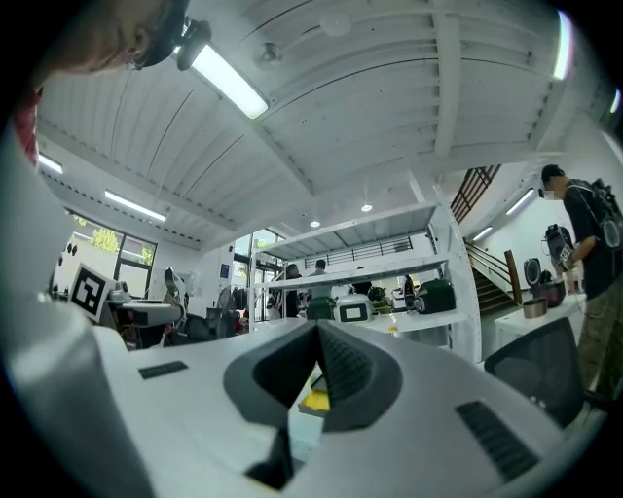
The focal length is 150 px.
Compute the depth of the spot at (352, 228) in camera coordinates.
A. 2.10 metres
B. 1.33 metres
C. 0.84 metres
B
What's the camera depth reading for the spot at (199, 248)?
A. 3.63 metres
B. 6.01 metres
C. 1.33 metres
D. 2.20 metres
A
At what distance from the camera does the spot at (384, 234) appear?
A. 1.53 metres
B. 3.18 metres
A
